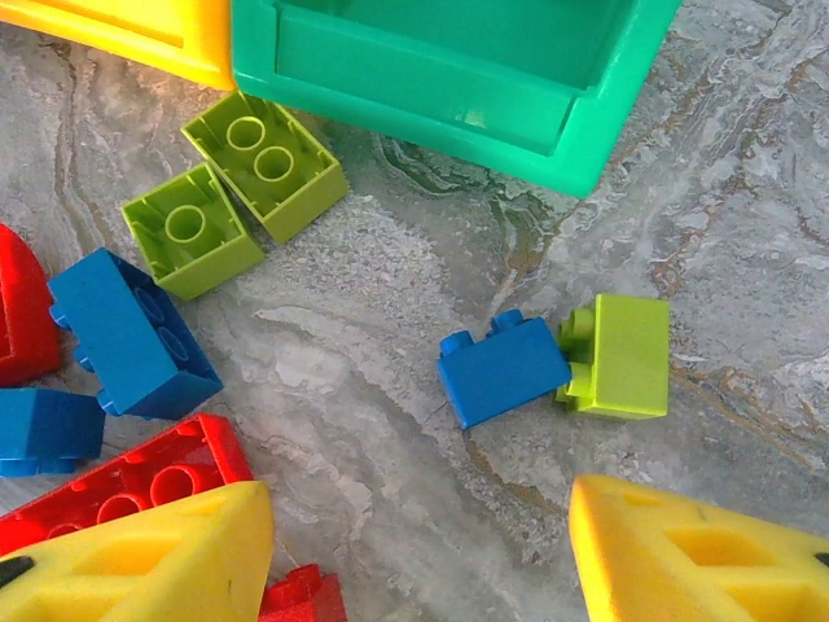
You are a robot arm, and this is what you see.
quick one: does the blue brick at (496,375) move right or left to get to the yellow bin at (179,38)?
Left

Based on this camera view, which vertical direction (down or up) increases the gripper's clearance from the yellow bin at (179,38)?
Down

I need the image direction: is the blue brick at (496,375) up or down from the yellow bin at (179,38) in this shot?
Down

